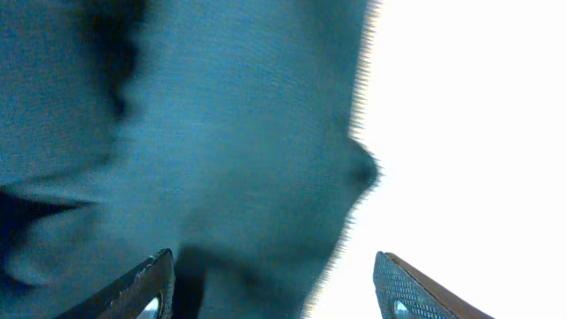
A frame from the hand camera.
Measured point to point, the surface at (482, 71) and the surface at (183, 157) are 5.7 in apart.
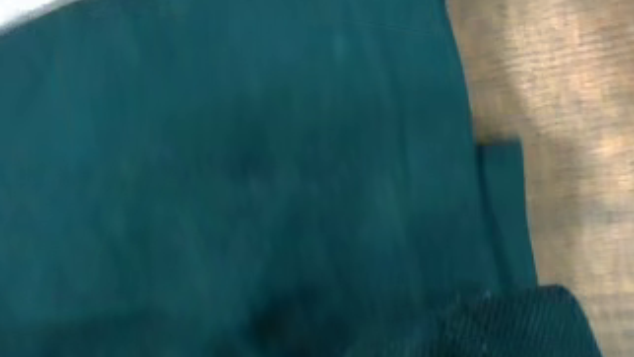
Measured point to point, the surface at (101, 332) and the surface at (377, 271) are 3.1 in apart.
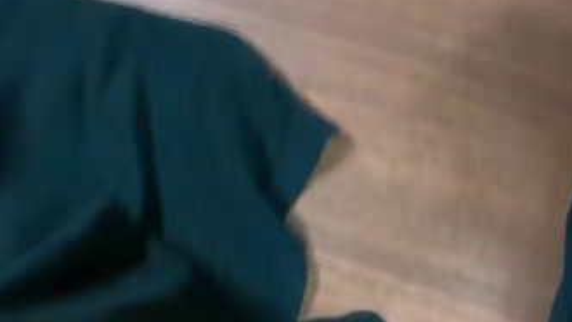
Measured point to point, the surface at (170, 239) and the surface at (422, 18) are 8.2 in apart.
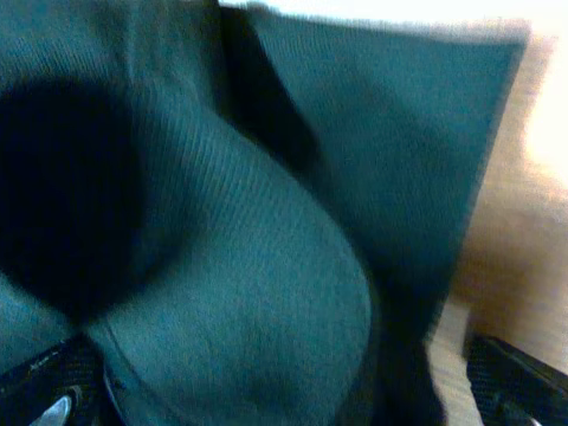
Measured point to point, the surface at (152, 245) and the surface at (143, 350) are 0.9 in apart.
